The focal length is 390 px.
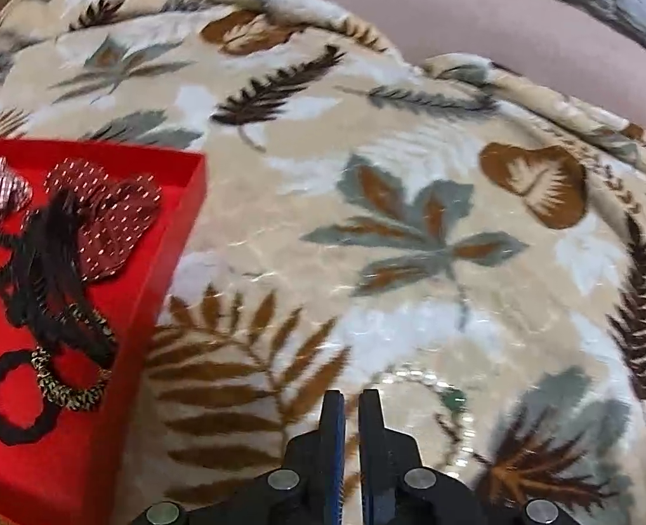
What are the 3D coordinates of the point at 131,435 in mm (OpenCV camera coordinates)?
(-98, 83, 164)

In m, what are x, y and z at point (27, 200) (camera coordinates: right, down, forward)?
(-0.224, -0.053, 0.230)

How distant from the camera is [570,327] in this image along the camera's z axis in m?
0.227

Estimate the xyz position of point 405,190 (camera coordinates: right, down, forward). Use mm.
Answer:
(64, -57, 298)

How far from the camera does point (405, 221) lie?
278 millimetres

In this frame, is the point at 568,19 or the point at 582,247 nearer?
the point at 582,247

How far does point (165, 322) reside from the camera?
20.2 cm

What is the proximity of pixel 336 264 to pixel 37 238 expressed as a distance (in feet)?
0.592

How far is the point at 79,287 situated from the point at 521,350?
10.61 inches

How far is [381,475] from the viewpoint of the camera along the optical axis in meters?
0.076

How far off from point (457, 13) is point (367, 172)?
0.340 metres

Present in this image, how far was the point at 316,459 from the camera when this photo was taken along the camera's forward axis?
83 millimetres

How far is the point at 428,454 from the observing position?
17.9 centimetres

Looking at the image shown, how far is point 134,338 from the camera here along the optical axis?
0.171 metres

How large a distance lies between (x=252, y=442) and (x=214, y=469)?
0.024m

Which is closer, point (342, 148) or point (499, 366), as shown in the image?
point (499, 366)

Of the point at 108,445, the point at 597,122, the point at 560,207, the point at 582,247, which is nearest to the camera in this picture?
the point at 108,445

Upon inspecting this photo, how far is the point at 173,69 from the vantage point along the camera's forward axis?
1.230 ft

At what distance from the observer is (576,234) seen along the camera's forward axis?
12.14 inches

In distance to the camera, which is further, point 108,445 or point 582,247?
point 582,247

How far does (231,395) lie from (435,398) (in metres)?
0.110

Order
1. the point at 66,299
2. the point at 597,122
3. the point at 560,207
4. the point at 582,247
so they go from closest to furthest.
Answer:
the point at 66,299, the point at 582,247, the point at 560,207, the point at 597,122

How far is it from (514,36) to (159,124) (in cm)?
47.6
